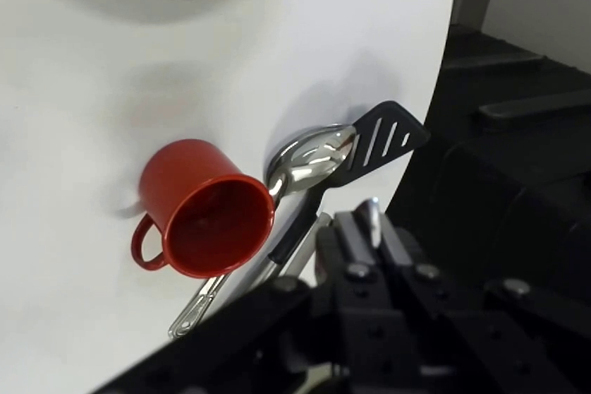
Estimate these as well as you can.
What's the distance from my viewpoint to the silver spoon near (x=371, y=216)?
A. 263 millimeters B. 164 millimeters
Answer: B.
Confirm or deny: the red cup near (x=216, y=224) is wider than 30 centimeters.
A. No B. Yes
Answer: A.
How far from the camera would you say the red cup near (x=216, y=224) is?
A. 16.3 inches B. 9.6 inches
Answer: A.
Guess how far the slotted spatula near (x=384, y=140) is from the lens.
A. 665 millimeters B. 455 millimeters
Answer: B.
